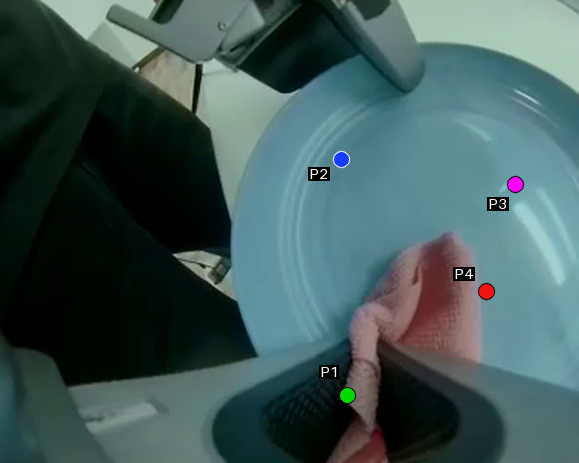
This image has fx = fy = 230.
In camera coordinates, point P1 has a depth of 9.1 centimetres.
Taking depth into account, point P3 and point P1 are 15.5 centimetres apart.
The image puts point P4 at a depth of 9.4 centimetres.
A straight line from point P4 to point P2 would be 11.9 centimetres long.
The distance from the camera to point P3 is 9.4 centimetres.
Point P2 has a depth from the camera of 13.8 centimetres.
